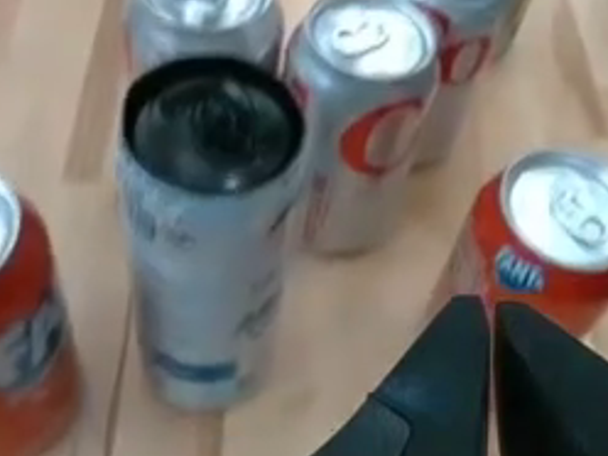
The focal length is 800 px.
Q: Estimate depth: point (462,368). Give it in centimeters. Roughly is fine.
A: ~8 cm.
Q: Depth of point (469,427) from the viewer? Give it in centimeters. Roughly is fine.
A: ~7 cm.
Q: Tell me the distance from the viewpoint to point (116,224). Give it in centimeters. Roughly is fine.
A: ~40 cm.
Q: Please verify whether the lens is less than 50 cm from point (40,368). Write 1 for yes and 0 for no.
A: 1
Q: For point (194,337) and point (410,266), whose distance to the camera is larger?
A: Point (410,266).
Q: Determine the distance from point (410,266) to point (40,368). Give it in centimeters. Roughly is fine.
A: ~19 cm.
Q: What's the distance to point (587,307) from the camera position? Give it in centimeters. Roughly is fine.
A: ~28 cm.
